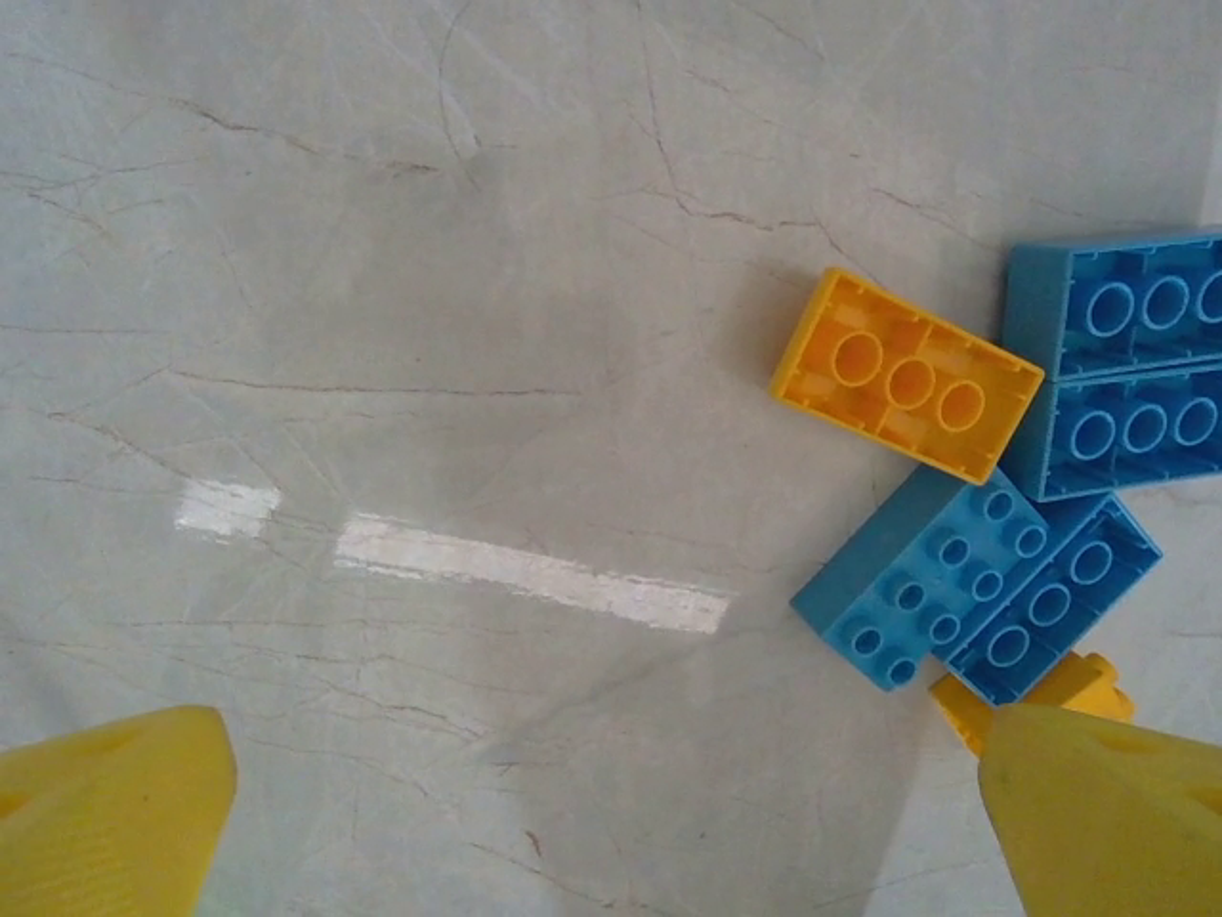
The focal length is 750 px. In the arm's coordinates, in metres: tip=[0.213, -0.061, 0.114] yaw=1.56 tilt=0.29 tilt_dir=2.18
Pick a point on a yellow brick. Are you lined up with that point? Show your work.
Yellow brick: pixel (907, 375)
Where the gripper would land: (507, 492)
Gap right in the image: about 0.094 m
Gap up in the image: about 0.028 m
Image right, in the arm's axes = (cos(yaw), sin(yaw)) = (cos(1.56), sin(1.56)) = (0.011, 1.000)
Image up, in the arm's axes = (-sin(yaw), cos(yaw)) = (-1.000, 0.011)
Move = gap right * image right + gap up * image up = 0.094 * (0.011, 1.000) + 0.028 * (-1.000, 0.011) = (-0.027, 0.094) m
New position = tip + move = (0.213, -0.061) + (-0.027, 0.094) = (0.186, 0.033) m
Distance to move = sqrt((-0.027)^2 + 0.094^2) = 0.098 m
Lined up (within 0.02 m)? 0.098 >= 0.02, so no
